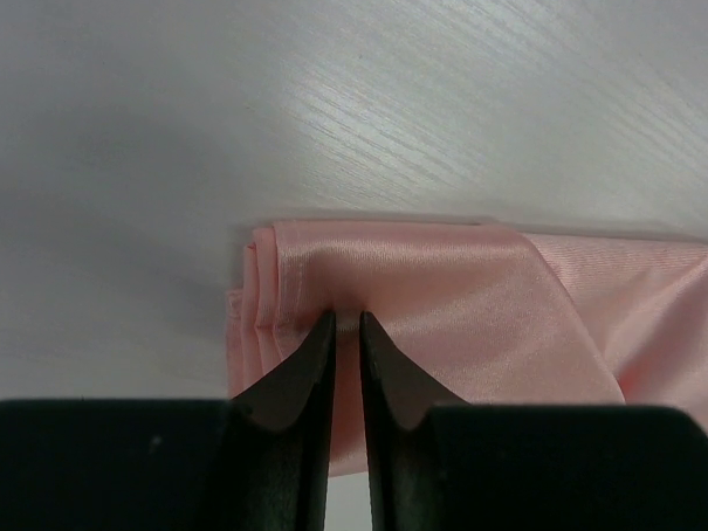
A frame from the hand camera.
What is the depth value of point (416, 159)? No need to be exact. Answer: 14 centimeters
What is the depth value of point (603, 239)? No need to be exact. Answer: 16 centimeters
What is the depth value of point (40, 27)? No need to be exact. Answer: 11 centimeters
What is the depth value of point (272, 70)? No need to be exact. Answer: 12 centimeters
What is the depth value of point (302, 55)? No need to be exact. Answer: 12 centimeters
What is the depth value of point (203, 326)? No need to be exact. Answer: 15 centimeters
